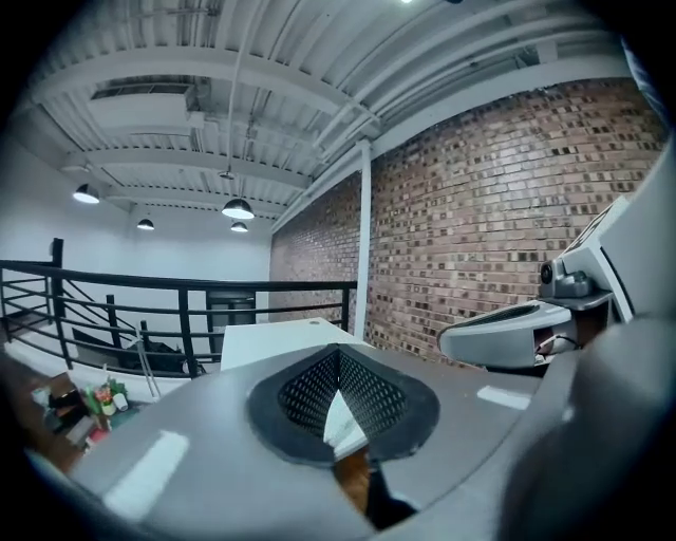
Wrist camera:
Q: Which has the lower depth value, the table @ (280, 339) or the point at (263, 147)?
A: table @ (280, 339)
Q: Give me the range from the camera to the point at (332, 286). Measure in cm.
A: 153.3
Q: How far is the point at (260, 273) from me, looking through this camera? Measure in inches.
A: 229.5
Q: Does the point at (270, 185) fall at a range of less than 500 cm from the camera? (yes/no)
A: Yes
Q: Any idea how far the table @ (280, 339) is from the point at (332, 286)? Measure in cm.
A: 87.7
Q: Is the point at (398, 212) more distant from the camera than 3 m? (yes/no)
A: No
